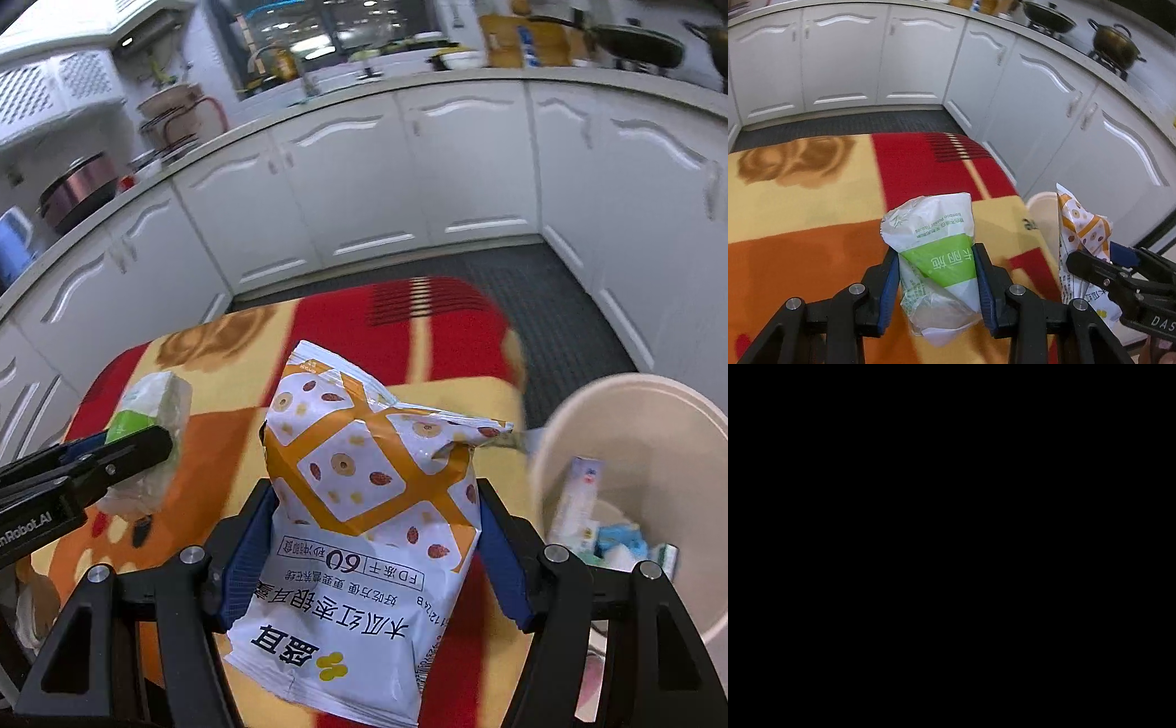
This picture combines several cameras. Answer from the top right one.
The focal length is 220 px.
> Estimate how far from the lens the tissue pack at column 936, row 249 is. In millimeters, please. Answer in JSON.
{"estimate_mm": 100}
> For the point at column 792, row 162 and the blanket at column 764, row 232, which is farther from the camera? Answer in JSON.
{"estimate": "point at column 792, row 162"}
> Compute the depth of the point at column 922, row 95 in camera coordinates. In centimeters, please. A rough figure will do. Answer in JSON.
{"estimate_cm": 134}
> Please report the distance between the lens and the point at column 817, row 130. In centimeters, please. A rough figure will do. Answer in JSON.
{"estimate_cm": 104}
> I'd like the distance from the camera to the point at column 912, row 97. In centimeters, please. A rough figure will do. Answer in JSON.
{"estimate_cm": 131}
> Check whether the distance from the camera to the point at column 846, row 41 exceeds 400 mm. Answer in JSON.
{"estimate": true}
